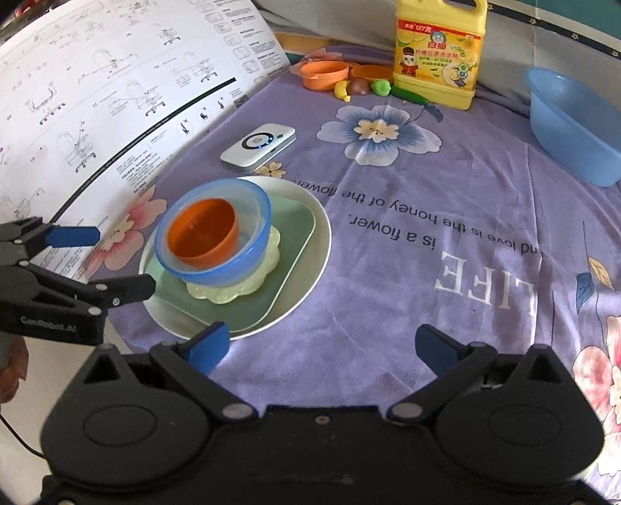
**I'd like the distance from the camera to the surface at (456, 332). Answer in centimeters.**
20.9

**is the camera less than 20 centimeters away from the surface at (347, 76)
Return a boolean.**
false

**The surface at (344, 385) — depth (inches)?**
7.5

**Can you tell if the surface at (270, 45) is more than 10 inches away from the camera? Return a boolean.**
true

